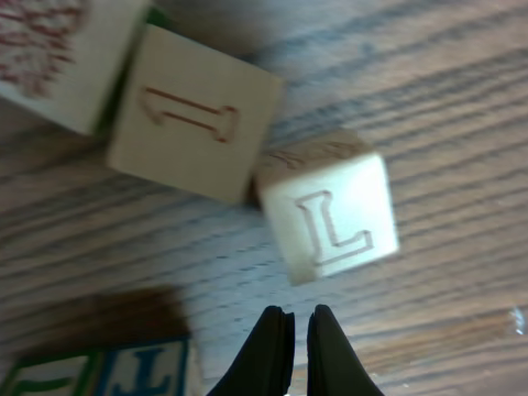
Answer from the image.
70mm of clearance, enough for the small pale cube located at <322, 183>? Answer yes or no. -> yes
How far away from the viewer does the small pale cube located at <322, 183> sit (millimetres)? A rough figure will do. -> 84mm
